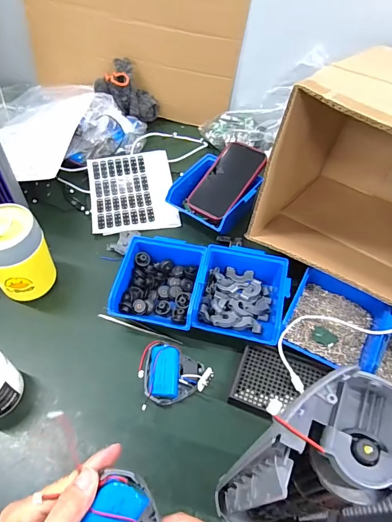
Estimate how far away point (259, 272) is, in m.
0.497
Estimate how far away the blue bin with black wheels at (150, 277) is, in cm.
54.6
